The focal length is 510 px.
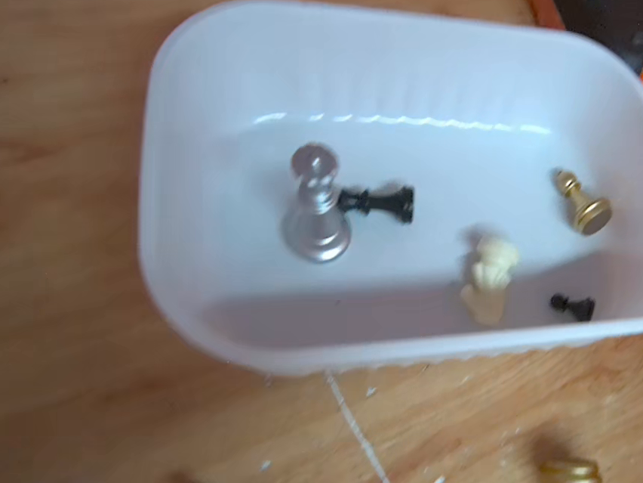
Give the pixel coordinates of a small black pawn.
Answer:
(575, 308)

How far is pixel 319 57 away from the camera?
280 mm

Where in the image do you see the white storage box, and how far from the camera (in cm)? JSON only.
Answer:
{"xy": [152, 186], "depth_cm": 22.0}

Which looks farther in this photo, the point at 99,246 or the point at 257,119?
the point at 257,119

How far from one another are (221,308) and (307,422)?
65 mm

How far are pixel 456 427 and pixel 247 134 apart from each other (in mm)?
183

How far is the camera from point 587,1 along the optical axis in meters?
0.298

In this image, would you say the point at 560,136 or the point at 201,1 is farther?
the point at 201,1

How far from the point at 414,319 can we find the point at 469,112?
12.6 cm

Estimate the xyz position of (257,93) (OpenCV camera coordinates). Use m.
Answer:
(-0.028, -0.071, 0.293)

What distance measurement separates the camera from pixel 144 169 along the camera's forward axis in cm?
22.3

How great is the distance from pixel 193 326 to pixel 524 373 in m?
0.162

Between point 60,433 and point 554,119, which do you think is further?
point 554,119

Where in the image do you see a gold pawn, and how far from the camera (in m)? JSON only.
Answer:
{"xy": [583, 201], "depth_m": 0.278}

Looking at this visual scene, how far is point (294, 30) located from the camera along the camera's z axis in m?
0.268

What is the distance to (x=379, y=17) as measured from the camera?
0.859 feet

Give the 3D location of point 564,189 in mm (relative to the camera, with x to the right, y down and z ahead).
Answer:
(147, -32, 287)

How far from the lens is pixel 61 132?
30.8cm

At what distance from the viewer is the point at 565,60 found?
270 millimetres

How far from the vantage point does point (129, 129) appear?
12.22 inches
